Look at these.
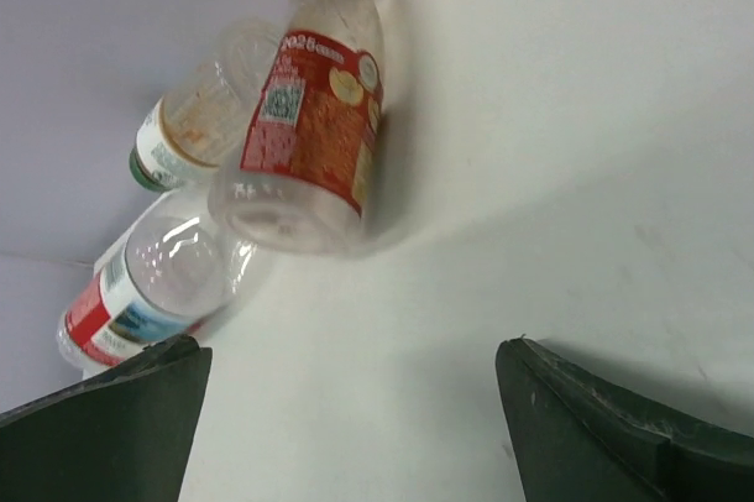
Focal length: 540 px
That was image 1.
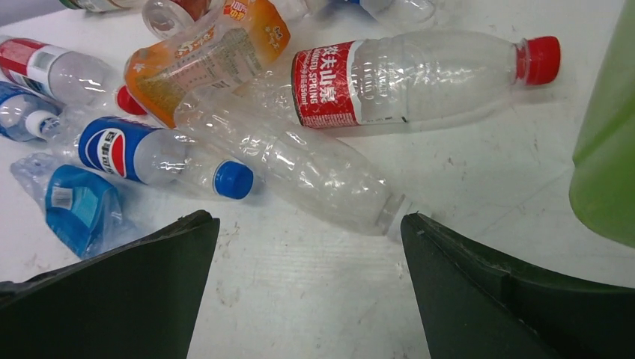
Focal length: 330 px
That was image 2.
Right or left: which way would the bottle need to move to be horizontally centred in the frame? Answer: left
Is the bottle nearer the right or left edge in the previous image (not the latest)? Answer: left
